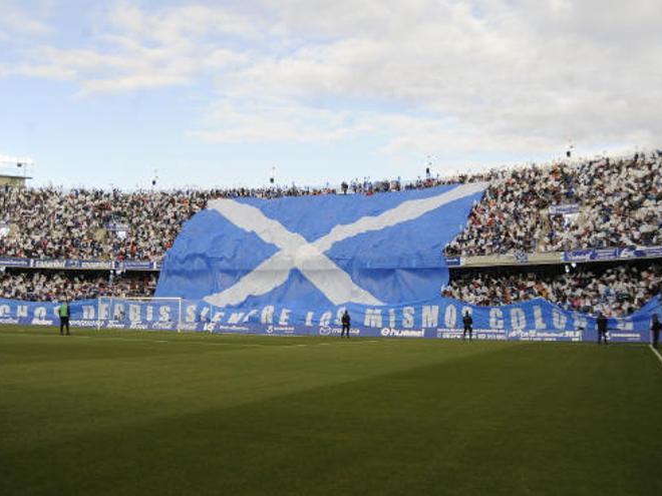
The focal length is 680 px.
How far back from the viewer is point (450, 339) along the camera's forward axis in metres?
41.6

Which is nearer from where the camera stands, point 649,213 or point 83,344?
point 83,344

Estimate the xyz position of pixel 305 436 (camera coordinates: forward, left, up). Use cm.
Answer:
(883, 33, -245)

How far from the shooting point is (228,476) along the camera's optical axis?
6562 mm

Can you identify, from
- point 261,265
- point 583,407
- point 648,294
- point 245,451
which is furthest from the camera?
point 261,265

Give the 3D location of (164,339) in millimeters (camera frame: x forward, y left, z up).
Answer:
(35618, 8710, -4789)

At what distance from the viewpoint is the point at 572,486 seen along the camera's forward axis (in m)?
6.41

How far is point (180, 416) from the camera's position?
10.3 metres

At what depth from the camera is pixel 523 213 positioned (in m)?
53.4

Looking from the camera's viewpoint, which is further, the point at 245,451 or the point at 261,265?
the point at 261,265

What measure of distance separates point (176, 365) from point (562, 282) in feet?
117

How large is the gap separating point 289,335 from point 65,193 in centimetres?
4150

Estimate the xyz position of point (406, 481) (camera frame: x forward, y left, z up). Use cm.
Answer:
(648, -72, -223)

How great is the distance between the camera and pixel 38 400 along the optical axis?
38.2 feet

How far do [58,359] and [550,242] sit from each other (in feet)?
124

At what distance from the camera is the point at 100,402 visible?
1159 cm

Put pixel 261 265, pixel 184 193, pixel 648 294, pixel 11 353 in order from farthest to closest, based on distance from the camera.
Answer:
pixel 184 193
pixel 261 265
pixel 648 294
pixel 11 353

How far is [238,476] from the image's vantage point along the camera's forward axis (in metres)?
6.57

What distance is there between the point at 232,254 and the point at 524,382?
47261 millimetres

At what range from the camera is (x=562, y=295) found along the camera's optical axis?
1872 inches

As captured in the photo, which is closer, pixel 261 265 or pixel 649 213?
pixel 649 213

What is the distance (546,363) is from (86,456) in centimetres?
1790

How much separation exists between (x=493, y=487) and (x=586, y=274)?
44.8 metres
